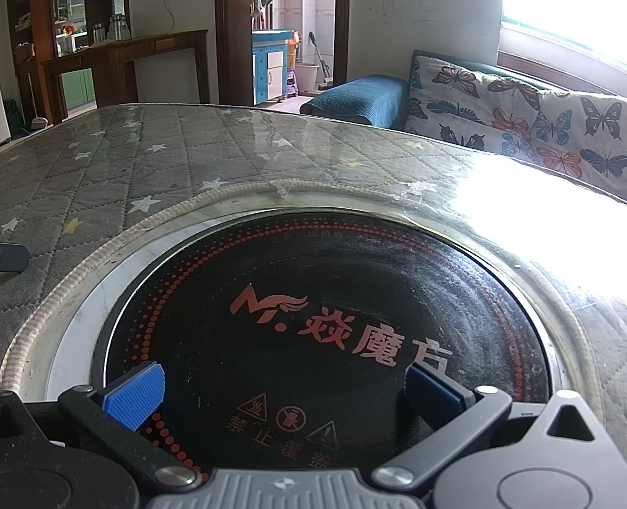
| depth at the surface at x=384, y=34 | 163.1 centimetres |
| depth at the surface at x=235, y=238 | 23.3 centimetres |
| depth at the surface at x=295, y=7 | 349.8 centimetres |
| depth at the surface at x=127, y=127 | 43.3 centimetres |
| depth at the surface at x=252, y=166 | 32.1 centimetres |
